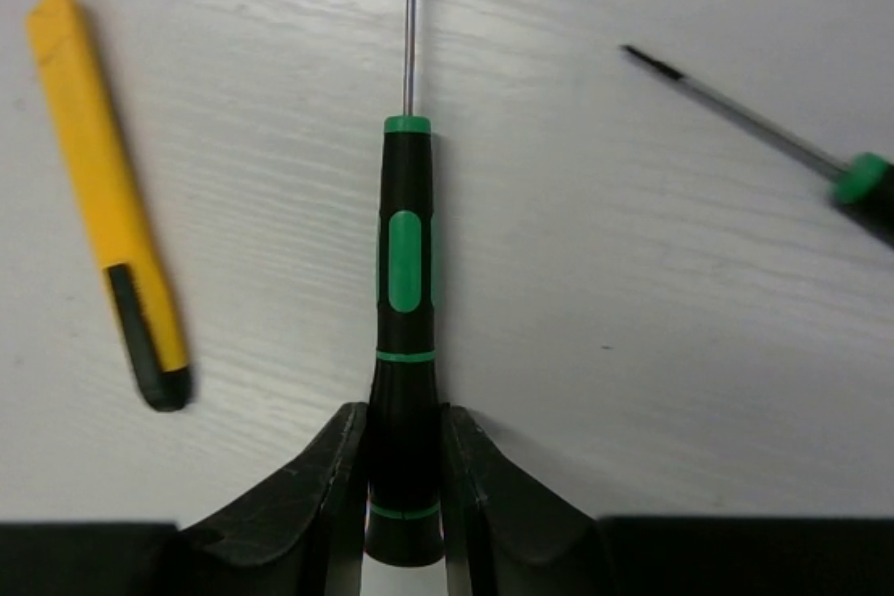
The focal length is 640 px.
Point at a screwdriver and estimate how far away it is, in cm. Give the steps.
Pixel: (405, 268)
Edge pixels: (404, 67), (404, 566)
Apparent size = 566 - 67 = 499 px
Real size: about 10.9 cm
Depth = focal length * real size / apparent size = 640 * 10.9 / 499 = 14.0 cm
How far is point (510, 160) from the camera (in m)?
0.136
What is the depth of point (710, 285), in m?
0.132
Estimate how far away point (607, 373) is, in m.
0.140
